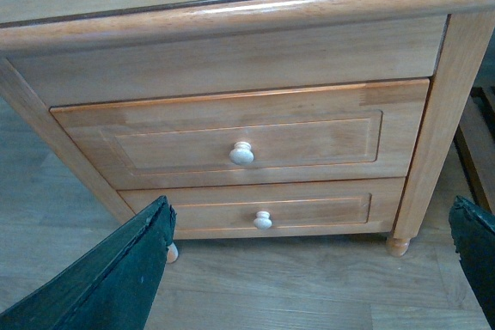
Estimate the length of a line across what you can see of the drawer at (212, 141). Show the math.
Physical size: about 37.7 cm
Endpoints: (83, 151), (418, 127)
Apparent size = sqrt((418 - 83)^2 + (151 - 127)^2) = 336 px
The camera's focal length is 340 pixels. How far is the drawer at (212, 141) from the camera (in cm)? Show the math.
Distance = focal length * physical size / apparent size = 340 * 37.7 / 336 = 38.1 cm
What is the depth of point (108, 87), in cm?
32.0
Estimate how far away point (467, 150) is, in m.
0.685
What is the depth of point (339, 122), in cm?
34.3
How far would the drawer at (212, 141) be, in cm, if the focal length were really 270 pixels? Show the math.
Distance = focal length * physical size / apparent size = 270 * 37.7 / 336 = 30.3 cm
